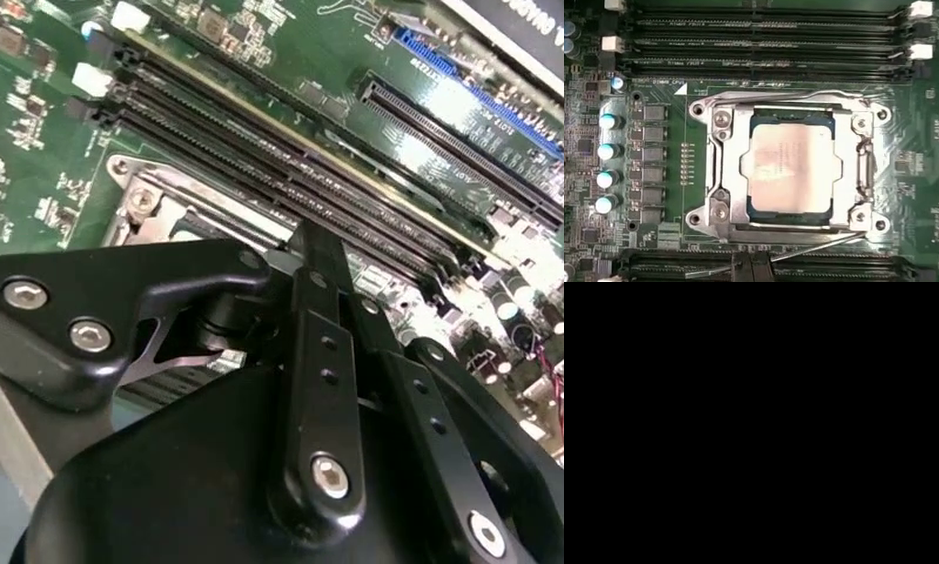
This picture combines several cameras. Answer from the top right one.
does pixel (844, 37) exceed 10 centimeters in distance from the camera Yes
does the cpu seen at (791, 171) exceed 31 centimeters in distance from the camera No
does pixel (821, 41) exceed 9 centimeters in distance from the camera Yes
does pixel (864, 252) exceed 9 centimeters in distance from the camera Yes
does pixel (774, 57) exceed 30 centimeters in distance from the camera No
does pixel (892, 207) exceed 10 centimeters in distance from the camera Yes
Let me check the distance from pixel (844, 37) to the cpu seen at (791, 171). Around 7.3 centimeters
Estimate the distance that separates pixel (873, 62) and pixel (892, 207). Around 7.4 centimeters
